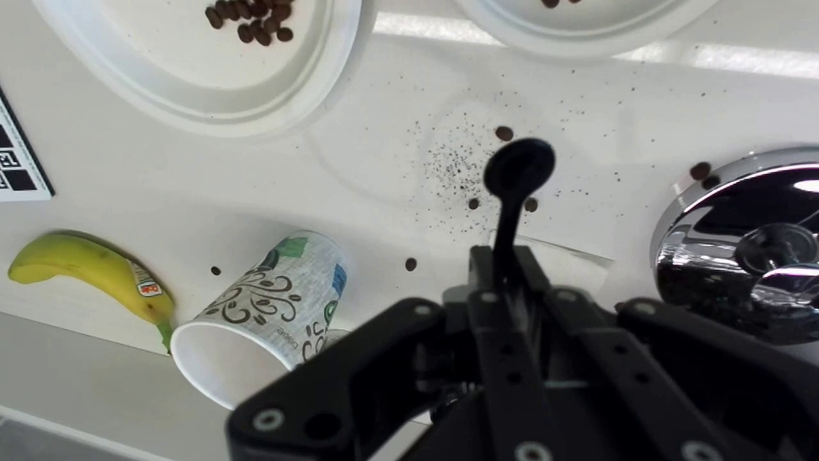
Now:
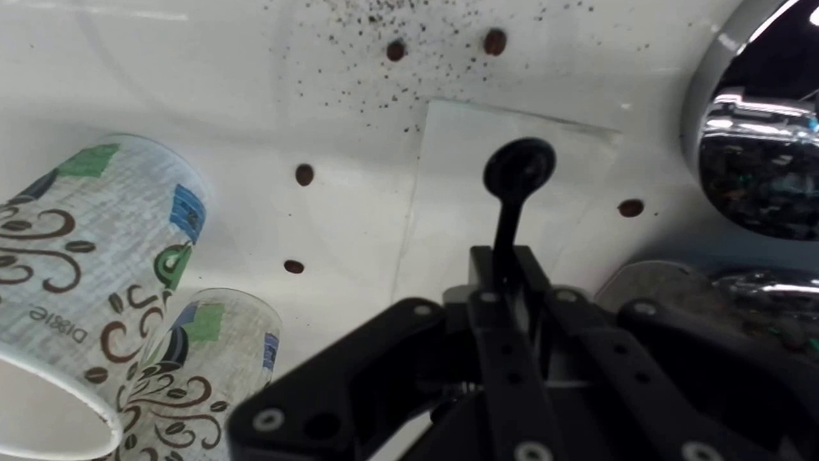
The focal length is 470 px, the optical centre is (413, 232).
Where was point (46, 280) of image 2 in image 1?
[282, 314]
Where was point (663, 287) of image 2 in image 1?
hidden
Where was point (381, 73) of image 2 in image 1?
[464, 214]
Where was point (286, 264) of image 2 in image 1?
hidden
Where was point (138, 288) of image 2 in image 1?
[317, 324]
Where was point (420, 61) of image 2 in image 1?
[487, 210]
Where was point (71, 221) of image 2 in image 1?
[290, 283]
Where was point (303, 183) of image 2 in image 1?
[409, 269]
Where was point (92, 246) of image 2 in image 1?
[300, 298]
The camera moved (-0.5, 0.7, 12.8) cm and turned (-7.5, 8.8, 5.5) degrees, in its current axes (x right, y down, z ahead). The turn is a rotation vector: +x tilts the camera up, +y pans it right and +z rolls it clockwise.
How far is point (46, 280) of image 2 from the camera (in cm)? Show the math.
In image 1: (282, 314)
Lens distortion: small
Without the rotation = (282, 314) rotated by (7.5, -8.8, -5.5) degrees = (209, 271)
Disparity in x = 209 - 46 = 163 px
Pixels from centre = 209 - 413 = -204 px
Depth = (focal length * move right - pixels from centre * move ahead) / disparity = (470 * (-0.5) - (-204) * 12.8) / 163 = (-235 - (-2611.2)) / 163 = 2376.2 / 163 = 14.6 cm
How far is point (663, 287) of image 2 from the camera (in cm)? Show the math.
In image 1: hidden, so can't triangulate
Depth: about 19.7 cm
